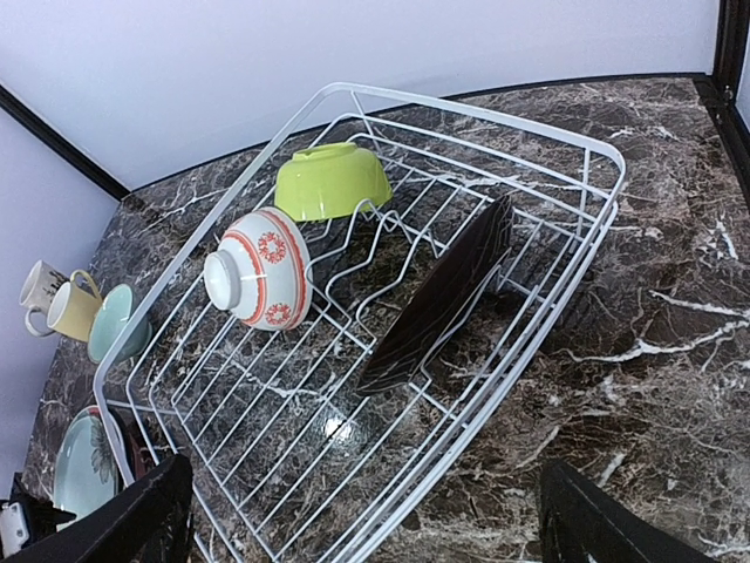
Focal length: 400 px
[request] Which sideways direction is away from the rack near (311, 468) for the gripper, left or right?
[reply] right
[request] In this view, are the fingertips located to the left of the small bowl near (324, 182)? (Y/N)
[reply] N.
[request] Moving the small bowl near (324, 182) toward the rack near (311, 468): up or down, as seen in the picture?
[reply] down
